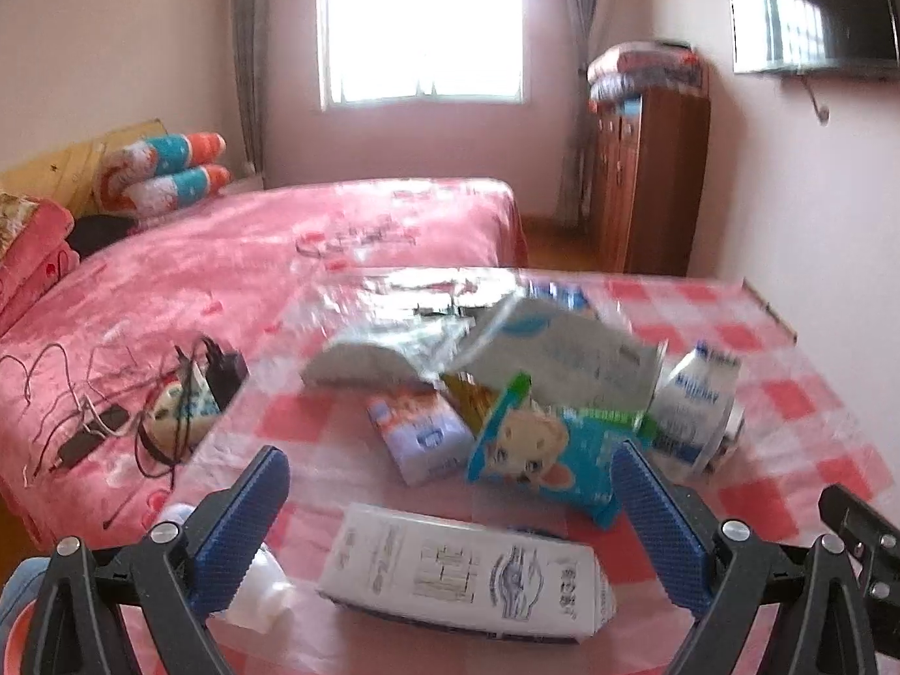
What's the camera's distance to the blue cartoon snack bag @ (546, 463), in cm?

21.6 cm

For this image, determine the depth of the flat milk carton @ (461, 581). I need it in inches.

6.4 in

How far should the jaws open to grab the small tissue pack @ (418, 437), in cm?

5.2 cm

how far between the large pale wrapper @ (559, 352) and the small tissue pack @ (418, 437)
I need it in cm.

11.3 cm

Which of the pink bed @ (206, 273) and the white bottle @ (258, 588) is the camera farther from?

The pink bed

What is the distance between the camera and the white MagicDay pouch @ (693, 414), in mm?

221 mm

